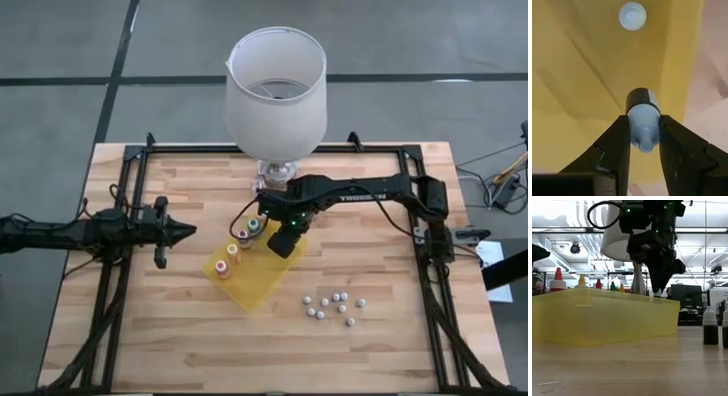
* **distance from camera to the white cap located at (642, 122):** 104 millimeters
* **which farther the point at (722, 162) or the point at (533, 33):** The point at (533, 33)
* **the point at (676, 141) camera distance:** 82 millimeters
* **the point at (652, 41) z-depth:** 183 millimeters
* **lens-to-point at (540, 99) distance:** 206 millimeters
